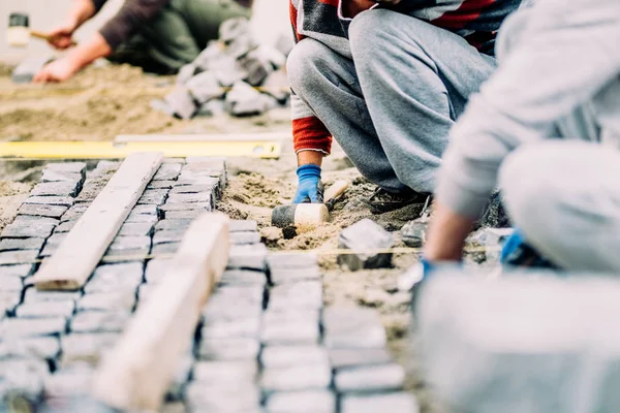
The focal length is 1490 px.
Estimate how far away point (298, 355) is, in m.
2.66
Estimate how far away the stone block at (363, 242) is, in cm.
305.6
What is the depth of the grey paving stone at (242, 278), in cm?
289.7
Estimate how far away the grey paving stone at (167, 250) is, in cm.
305.3
